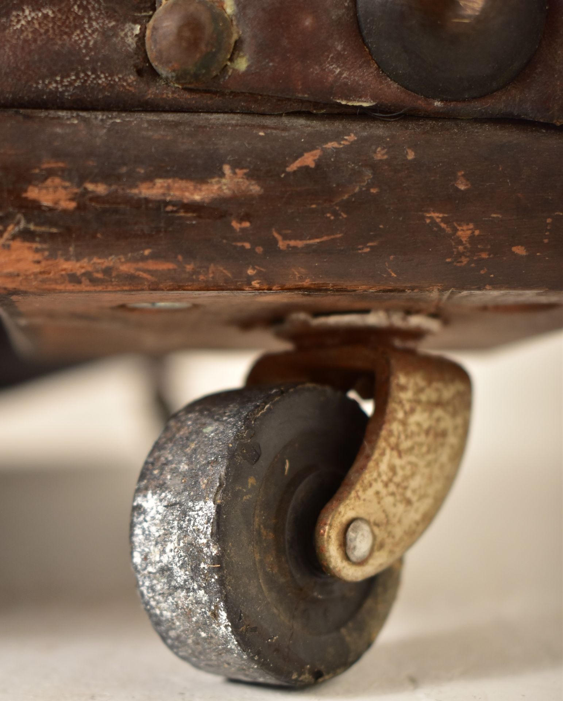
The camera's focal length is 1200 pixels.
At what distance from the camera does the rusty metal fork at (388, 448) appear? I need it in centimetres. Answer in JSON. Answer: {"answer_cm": 14.6}
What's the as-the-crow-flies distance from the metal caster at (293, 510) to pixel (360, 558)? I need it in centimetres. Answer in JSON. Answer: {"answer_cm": 1.0}
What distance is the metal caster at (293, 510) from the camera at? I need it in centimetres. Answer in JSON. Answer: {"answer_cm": 13.9}
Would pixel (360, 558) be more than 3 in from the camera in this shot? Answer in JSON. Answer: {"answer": true}
